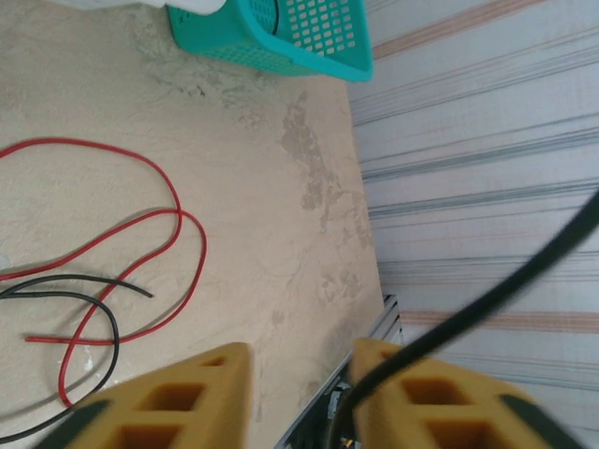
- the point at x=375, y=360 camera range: 0.076 m
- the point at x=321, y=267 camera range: 0.512 m
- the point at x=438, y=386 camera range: 0.071 m
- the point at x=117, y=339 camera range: 0.253 m
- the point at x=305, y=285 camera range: 0.472 m
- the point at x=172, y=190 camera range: 0.304 m
